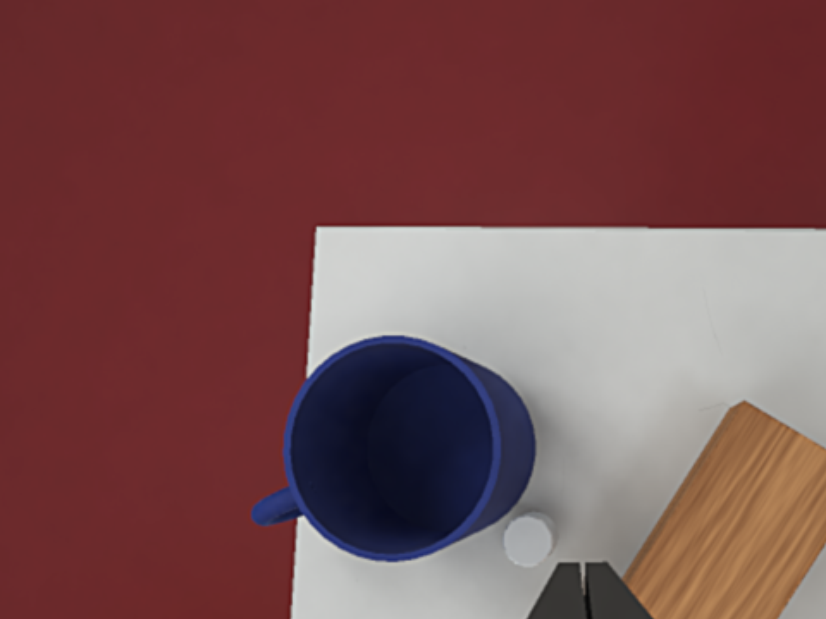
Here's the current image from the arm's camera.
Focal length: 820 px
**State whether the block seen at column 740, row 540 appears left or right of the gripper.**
Right

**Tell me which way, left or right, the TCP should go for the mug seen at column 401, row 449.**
Left

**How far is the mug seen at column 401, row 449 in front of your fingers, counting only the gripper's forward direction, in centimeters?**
Around 22.5 cm

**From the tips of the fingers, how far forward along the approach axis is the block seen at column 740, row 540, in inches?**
Around 5.1 in

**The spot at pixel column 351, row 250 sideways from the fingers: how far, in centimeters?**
10.0 cm to the left

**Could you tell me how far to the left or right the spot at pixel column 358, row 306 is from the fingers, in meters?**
0.096 m to the left

